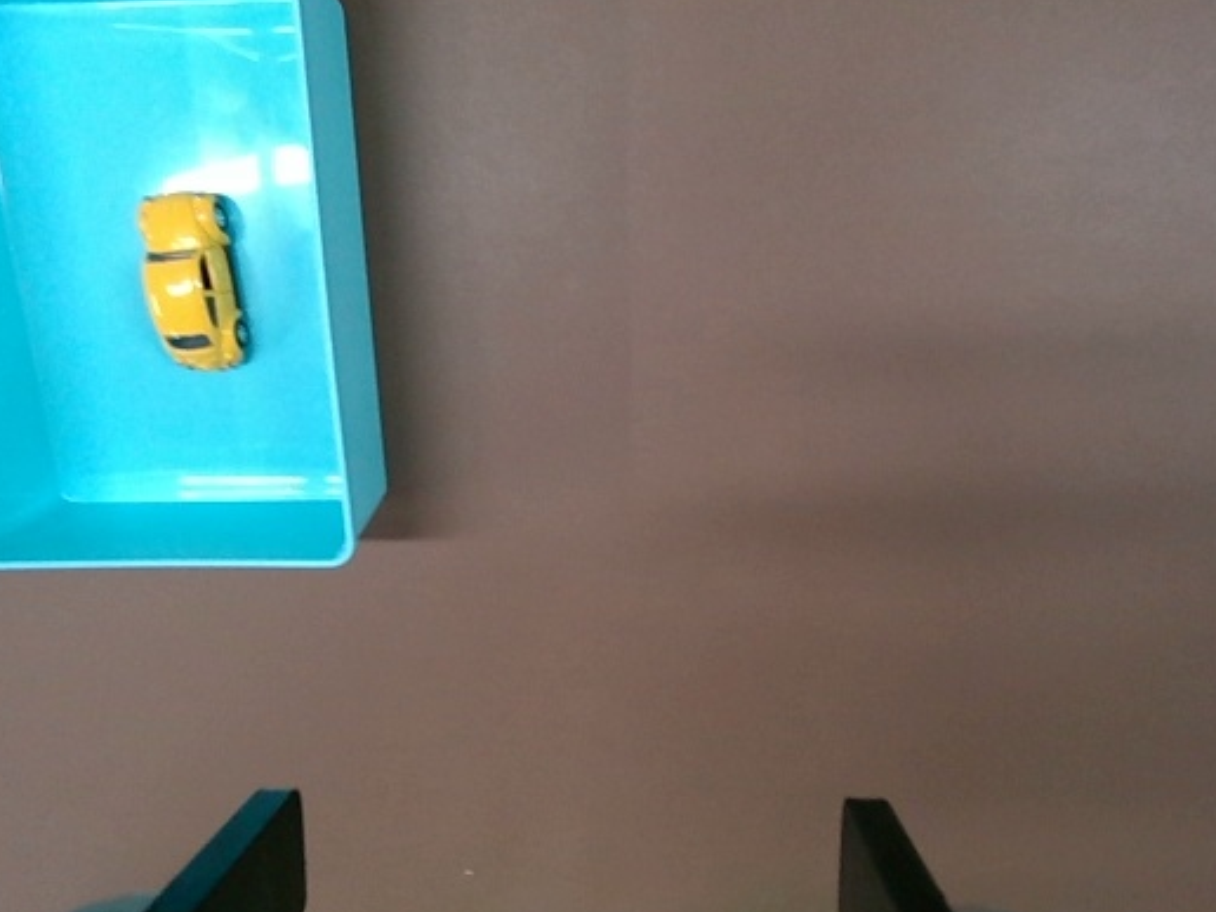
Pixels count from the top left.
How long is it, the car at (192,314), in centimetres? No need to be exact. 10 cm
